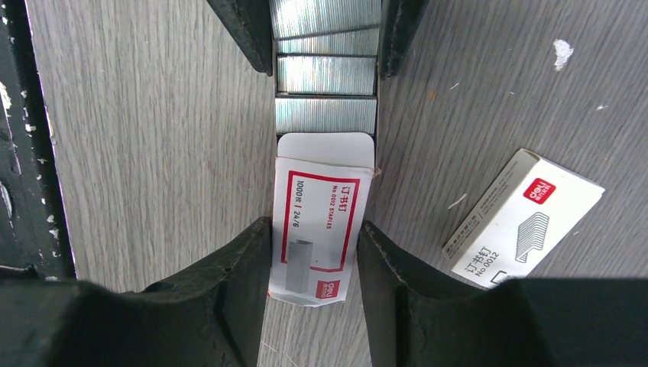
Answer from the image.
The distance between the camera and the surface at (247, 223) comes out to 152 mm.
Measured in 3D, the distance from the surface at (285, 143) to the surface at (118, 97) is 71 mm.
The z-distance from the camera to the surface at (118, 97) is 129 mm.
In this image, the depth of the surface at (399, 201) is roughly 143 mm.
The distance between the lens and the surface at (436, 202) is 143 mm.
